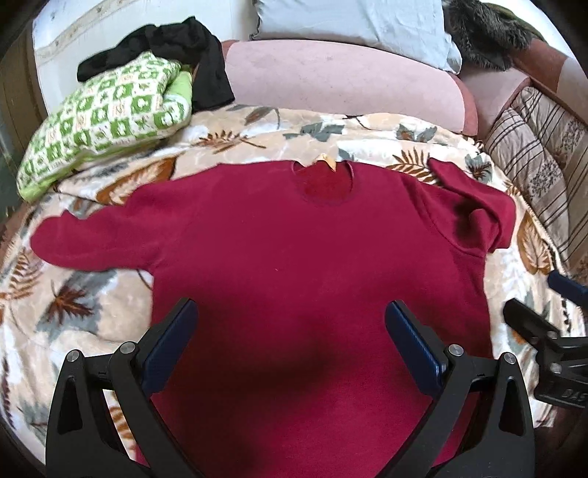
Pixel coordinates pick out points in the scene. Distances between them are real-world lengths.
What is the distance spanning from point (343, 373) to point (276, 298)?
89mm

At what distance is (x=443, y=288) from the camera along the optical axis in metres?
0.20

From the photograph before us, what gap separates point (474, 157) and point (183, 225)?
642 mm

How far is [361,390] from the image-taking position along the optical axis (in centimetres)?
14.6

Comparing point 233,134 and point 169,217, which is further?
point 233,134

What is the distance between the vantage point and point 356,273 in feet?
0.71

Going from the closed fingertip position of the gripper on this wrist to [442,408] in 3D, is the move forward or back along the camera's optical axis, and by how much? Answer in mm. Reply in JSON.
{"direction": "back", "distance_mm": 92}

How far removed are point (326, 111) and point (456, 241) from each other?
0.37m

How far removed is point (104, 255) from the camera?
0.641ft

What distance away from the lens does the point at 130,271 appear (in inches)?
8.38

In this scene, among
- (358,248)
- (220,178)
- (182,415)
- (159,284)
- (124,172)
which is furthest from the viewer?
(124,172)

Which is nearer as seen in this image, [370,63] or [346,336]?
[346,336]

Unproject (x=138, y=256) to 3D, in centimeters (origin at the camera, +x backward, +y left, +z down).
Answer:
(-20.6, 16.6, 1.7)

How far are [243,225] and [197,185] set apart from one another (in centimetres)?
9.4

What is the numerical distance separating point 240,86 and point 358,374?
523mm

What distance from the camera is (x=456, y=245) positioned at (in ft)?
0.76

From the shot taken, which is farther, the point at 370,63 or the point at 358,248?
the point at 370,63

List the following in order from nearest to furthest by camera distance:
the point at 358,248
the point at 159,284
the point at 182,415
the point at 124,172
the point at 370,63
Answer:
the point at 182,415 < the point at 159,284 < the point at 358,248 < the point at 124,172 < the point at 370,63

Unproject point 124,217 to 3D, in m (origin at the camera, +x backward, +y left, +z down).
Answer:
(-0.235, 0.216, -0.030)

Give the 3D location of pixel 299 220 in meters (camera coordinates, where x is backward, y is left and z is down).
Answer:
(-0.257, -0.009, -0.023)

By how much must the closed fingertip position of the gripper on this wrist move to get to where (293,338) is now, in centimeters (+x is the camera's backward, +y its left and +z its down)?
(-4.6, -0.2, 4.6)

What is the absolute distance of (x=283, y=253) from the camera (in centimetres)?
23.1

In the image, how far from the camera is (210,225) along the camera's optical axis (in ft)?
0.79

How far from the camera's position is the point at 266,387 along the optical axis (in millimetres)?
148

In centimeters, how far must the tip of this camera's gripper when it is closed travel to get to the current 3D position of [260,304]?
7.3

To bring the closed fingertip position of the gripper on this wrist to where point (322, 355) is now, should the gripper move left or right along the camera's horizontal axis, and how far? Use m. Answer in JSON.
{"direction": "right", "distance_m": 0.026}

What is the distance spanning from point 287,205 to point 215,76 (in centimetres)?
36.4
